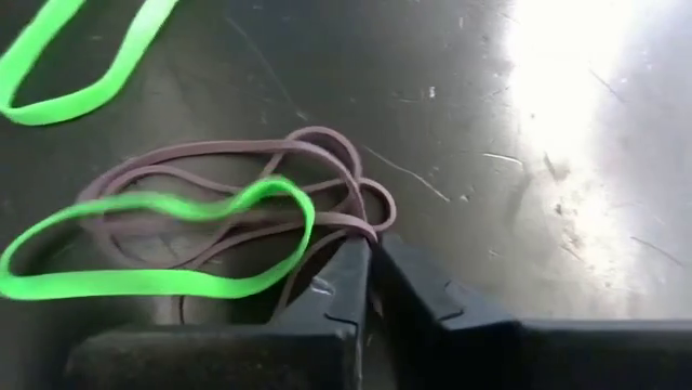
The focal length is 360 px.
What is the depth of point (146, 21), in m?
0.10
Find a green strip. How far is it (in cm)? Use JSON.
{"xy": [119, 282], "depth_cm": 8.5}
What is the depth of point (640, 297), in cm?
12.9
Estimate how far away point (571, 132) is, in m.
0.14
